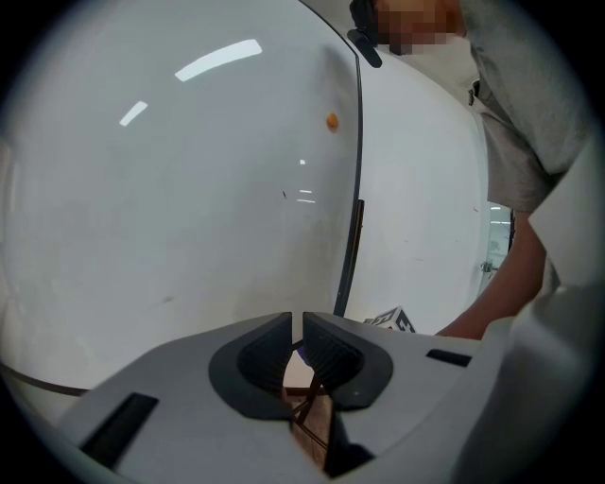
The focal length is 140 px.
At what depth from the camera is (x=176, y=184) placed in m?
0.101

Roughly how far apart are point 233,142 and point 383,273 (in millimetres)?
746

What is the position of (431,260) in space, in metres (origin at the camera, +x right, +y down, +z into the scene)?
(0.732, 0.103, 0.638)

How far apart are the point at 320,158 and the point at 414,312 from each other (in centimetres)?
96.1

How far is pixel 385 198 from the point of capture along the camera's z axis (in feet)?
1.937

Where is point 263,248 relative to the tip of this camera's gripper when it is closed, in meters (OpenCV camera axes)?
(-0.057, -0.046, 0.067)

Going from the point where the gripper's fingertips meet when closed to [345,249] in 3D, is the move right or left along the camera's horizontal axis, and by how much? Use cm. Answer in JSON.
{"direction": "right", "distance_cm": 9.1}

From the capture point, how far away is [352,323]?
8.1 centimetres

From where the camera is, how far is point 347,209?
0.961 ft

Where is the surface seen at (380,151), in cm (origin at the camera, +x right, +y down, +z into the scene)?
(37.4, -43.1, 56.0)

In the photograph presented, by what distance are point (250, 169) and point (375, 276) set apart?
2.267 feet

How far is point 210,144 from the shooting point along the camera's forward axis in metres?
0.112

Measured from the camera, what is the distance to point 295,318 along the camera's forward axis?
24.2cm

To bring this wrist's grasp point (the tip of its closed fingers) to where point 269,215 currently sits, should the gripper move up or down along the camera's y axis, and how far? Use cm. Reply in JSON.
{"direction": "up", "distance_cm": 8.8}

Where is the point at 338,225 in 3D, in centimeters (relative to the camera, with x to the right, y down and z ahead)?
(7.5, -3.4, 28.0)

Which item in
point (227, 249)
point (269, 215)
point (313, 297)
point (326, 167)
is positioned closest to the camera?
point (227, 249)

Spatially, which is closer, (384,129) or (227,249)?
(227,249)

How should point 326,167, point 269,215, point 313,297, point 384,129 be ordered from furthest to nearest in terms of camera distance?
point 384,129 > point 313,297 > point 326,167 > point 269,215

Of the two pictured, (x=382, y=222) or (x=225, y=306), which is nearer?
(x=225, y=306)

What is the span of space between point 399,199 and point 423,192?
17.5 centimetres

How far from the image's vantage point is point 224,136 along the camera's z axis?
0.390 feet

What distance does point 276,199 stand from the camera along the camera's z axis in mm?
177

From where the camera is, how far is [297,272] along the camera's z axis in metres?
0.225

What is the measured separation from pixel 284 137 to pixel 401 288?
2.721ft

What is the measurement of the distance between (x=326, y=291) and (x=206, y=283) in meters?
0.230

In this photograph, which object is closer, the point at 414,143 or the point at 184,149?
the point at 184,149

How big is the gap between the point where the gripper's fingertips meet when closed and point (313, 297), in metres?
0.166
